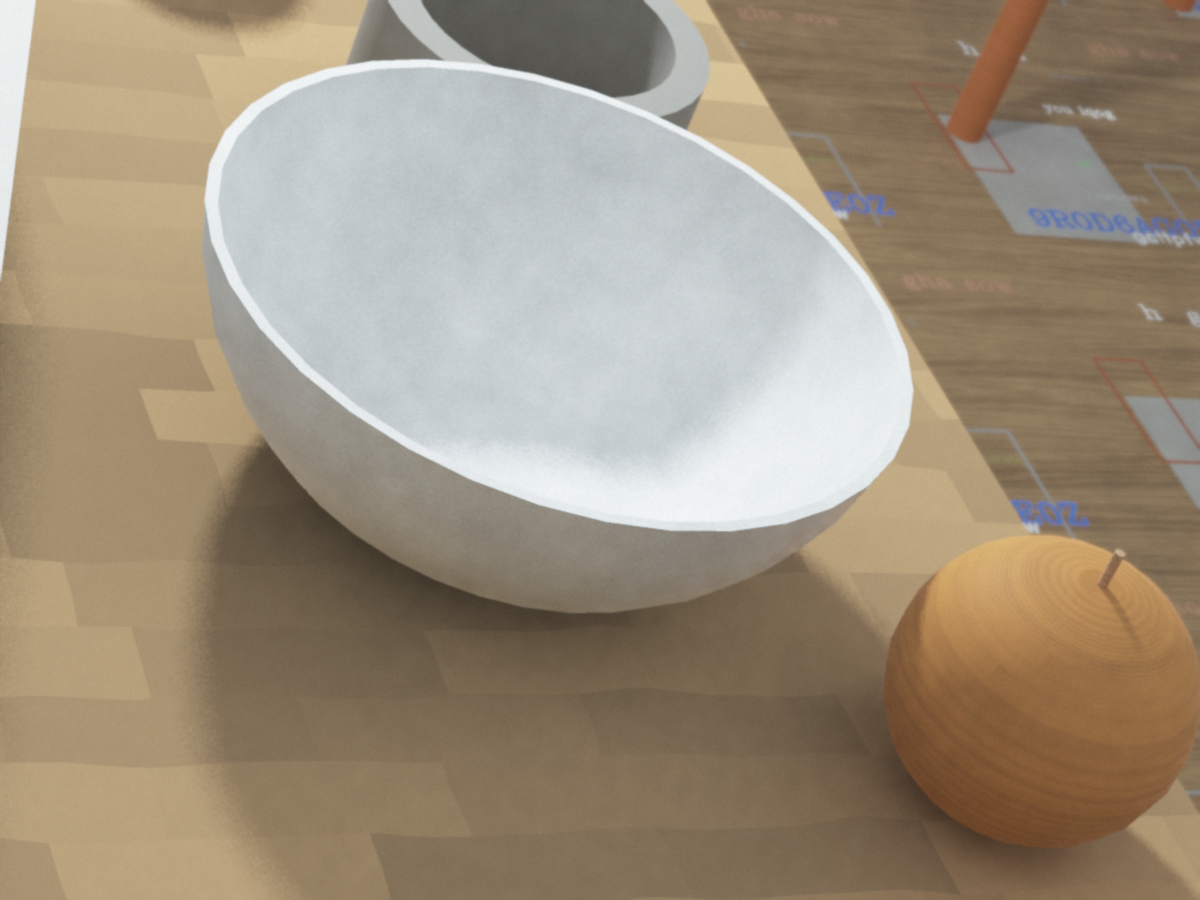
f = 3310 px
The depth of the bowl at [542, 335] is 86.2 cm.
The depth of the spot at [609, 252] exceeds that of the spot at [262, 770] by 14.5 cm.
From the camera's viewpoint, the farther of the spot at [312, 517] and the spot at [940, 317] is the spot at [940, 317].
